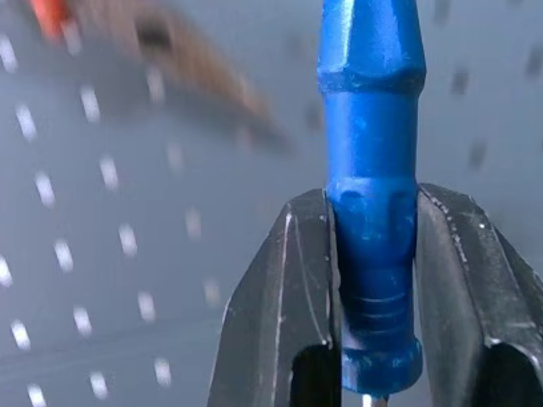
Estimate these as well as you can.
How far would I have to move to get from the spot at pixel 413,197 to the blue-handled screwdriver at 369,105 in a straight line? I need it in inches.
About 0.7 inches apart.
quick q: the spot at pixel 413,197 farther from cam than the spot at pixel 478,152? Write 1 for yes and 0 for no.
0
Find the distance between the blue-handled screwdriver at 369,105 and the camera. I need it in inches.
Maybe 3.5 inches.
